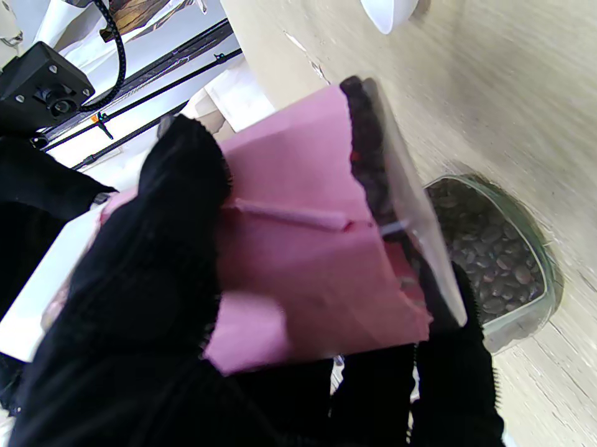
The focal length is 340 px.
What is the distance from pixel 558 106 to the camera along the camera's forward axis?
142 mm

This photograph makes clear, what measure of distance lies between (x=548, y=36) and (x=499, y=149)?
67 mm

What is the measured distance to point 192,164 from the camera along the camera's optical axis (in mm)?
76

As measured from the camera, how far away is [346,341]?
0.090 m

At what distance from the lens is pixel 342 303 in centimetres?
8.4

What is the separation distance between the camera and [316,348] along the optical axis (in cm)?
9.2

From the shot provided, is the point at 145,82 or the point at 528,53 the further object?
the point at 145,82

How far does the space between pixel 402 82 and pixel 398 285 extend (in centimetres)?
21.2

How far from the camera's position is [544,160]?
163mm

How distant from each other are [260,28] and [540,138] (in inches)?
21.53

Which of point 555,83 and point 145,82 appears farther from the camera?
point 145,82

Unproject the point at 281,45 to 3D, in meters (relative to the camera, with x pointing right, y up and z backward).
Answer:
(-0.027, 0.269, -0.515)

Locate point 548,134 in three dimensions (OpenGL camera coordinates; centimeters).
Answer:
(10.9, 3.9, -15.3)

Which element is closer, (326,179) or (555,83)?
(326,179)

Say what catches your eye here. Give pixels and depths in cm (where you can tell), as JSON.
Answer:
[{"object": "glass jar", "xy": [494, 260]}, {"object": "pink jar", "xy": [301, 260], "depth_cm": 8.0}]

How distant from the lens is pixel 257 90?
106.4 centimetres

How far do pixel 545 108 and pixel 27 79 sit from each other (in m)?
0.259

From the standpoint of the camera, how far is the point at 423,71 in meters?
0.219
